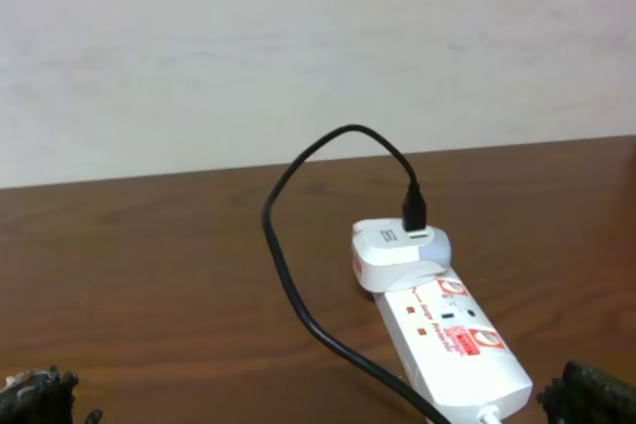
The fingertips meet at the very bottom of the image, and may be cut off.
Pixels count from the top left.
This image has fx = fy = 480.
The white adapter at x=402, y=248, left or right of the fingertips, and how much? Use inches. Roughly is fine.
Something like 3 in to the right.
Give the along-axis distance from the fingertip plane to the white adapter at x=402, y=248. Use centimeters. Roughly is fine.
Close to 24 cm.
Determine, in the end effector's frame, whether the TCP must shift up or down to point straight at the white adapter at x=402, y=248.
It's down in the gripper's frame.
